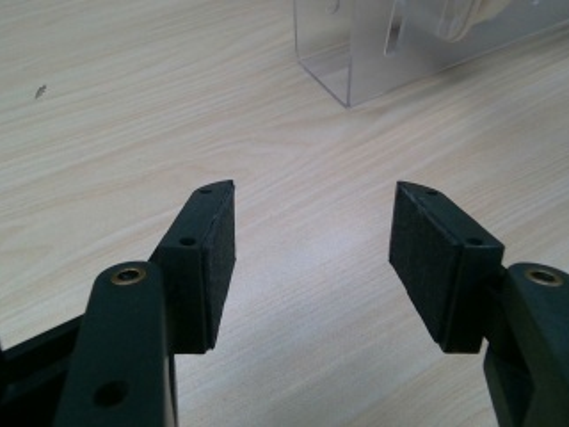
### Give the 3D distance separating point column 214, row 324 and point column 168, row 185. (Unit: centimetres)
13.8 centimetres.

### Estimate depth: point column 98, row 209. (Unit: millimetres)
202 millimetres.

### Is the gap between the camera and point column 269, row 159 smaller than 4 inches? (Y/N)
N.

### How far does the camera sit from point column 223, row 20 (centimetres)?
31.9 centimetres.

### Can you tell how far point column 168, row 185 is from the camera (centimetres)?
20.9 centimetres.

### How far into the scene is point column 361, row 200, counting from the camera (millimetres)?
195 millimetres.

